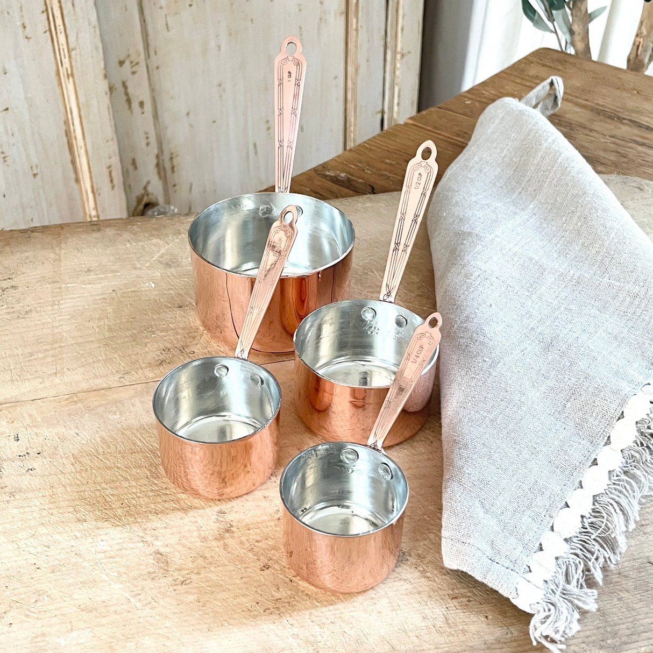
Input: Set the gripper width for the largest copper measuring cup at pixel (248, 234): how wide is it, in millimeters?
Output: Best guess: 85 millimeters.
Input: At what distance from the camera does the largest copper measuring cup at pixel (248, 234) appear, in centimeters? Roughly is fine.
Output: Looks like 64 centimeters.
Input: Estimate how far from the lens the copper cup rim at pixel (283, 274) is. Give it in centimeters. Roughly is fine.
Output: Maybe 58 centimeters.
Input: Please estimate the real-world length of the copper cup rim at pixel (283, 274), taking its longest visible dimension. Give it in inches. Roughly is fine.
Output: 3 inches end to end.
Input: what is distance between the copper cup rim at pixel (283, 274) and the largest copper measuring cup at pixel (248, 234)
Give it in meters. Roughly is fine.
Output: 0.07 meters
